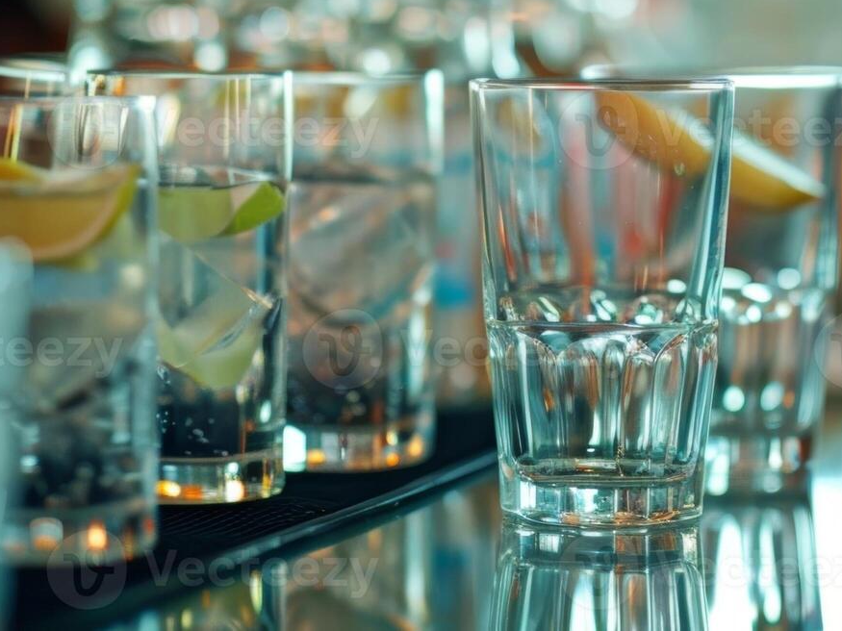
depth from camera for the lemon slice in glass at column 695, row 152
Measure in centimetres. A rough figure will do. Spell it out.
eighty-two centimetres
If you stretched a string from the glassware in background at column 70, row 303 straight to the glass rim at column 742, row 76, how long would it be, in centimetres? A rough figure will do. Spell it out.
twenty-five centimetres
Which is closest to the camera between the glassware in background at column 70, row 303 and the glass rim at column 742, row 76?
the glassware in background
The lemon slice in glass at column 695, row 152, length end to end, in centimetres? A rough figure will do. Spell it out.
seven centimetres
